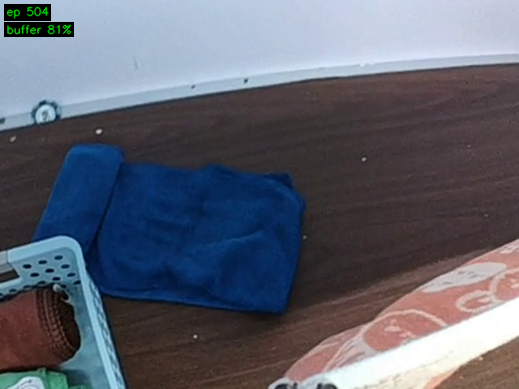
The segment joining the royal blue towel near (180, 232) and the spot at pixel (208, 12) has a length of 250 millimeters.
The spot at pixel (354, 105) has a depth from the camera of 554 millimeters.
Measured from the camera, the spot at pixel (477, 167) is 504 millimeters away.
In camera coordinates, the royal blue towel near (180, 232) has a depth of 431 millimeters.
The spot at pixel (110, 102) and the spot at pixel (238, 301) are 308 millimeters apart.
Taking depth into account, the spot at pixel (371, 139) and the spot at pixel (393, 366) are 452 millimeters apart.
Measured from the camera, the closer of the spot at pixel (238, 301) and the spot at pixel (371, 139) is the spot at pixel (238, 301).
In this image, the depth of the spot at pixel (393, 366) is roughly 96 millimeters.
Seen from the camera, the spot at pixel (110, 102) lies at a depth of 548 millimeters.
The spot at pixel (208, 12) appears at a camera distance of 492 millimeters.
